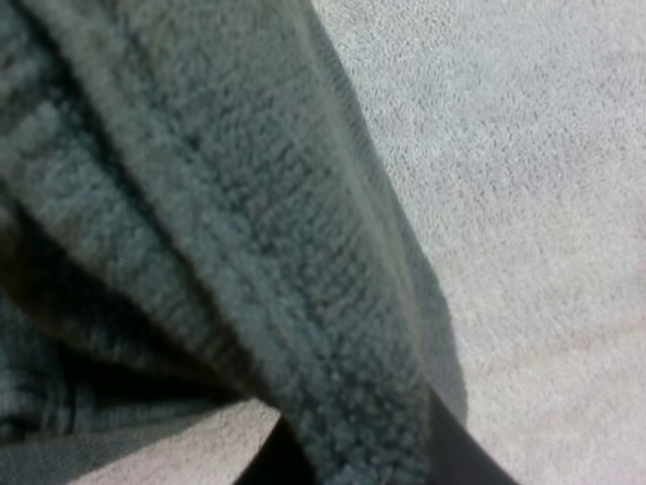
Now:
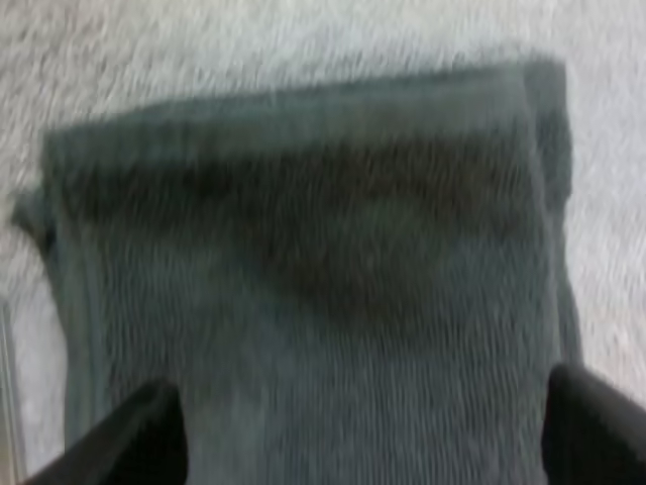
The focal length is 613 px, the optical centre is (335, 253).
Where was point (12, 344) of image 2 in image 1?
out of view
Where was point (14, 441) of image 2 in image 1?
out of view
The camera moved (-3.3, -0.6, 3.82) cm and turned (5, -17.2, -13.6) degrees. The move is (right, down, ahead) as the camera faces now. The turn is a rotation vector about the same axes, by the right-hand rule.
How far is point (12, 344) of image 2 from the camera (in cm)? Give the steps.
Same point in image 1: out of view, so can't triangulate
Estimated depth: about 20.8 cm
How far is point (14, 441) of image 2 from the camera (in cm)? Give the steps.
Same point in image 1: out of view, so can't triangulate
Estimated depth: about 21.4 cm
